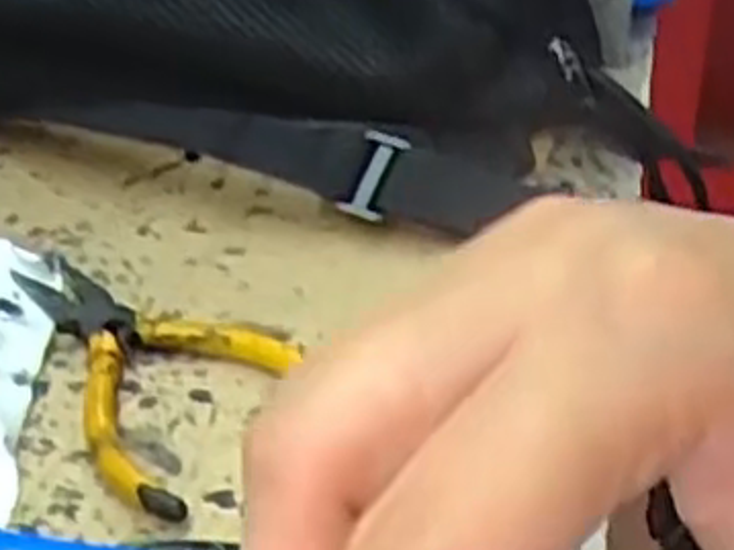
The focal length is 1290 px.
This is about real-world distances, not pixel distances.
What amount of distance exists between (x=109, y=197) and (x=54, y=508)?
153 mm

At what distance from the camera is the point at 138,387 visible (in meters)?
0.394

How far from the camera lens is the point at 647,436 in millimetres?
156

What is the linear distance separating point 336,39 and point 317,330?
4.83 inches

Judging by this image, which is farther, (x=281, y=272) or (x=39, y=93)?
(x=39, y=93)

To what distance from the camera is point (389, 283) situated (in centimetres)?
42.2

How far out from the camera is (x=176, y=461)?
37.0cm

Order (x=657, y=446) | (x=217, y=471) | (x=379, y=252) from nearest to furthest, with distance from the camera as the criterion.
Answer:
(x=657, y=446) < (x=217, y=471) < (x=379, y=252)

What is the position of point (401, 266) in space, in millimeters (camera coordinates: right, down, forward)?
(11, -3, 426)

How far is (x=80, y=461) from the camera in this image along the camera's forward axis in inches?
14.68

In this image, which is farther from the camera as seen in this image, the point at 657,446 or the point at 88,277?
the point at 88,277

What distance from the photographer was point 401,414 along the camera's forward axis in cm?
16.9

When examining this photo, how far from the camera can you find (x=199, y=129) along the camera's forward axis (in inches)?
18.20

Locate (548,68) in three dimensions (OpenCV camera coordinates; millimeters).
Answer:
(67, -76, 471)

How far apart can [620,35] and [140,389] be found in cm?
25.9

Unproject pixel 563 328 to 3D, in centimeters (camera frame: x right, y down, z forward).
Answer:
(2.5, 0.7, 16.4)

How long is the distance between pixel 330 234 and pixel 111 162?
103 mm

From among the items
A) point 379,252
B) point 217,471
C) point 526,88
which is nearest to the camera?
point 217,471

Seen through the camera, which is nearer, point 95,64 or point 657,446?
point 657,446

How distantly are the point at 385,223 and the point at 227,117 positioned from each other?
0.074m

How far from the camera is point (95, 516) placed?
1.165ft

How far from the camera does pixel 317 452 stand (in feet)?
0.552

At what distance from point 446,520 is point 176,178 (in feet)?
1.144
